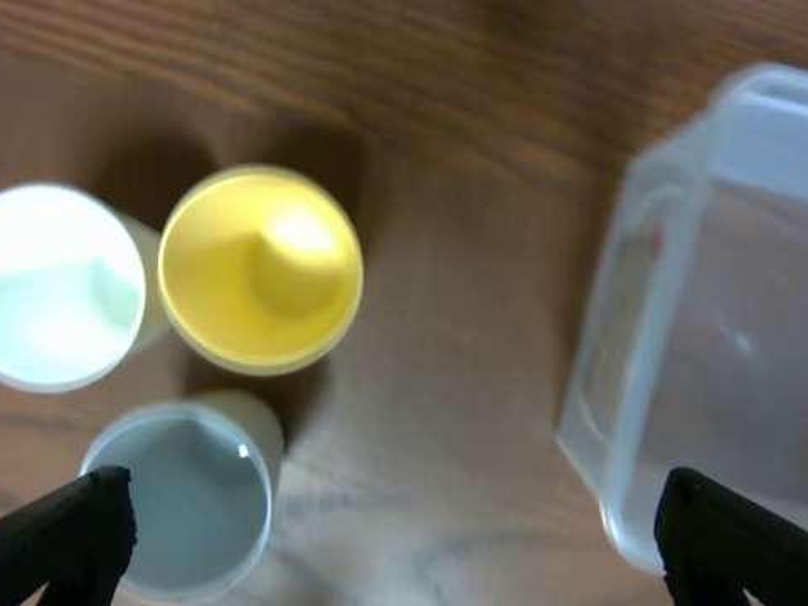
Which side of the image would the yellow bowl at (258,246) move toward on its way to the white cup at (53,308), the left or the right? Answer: Left
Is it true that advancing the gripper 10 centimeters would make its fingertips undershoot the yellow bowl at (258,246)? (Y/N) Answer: Y
